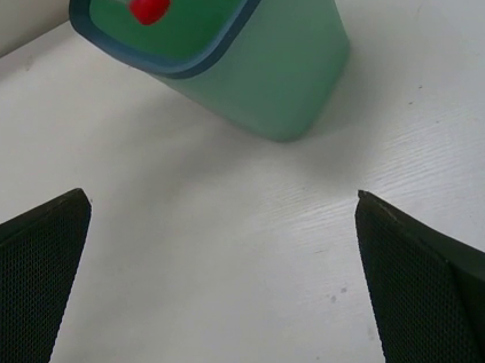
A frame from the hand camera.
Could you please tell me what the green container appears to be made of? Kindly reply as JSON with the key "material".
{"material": "plastic"}

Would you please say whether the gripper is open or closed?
It is open.

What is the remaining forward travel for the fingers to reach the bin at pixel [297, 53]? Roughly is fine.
~29 cm.

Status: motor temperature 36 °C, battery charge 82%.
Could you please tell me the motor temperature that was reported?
The reported motor temperature is 36 °C.

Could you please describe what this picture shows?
A green container with a dark blue rim and a small red object inside stands on a scuffed, pale surface, with two dark, textured gripper fingers at the lower left and right edges.

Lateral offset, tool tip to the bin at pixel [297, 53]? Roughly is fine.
Right: 6 cm.

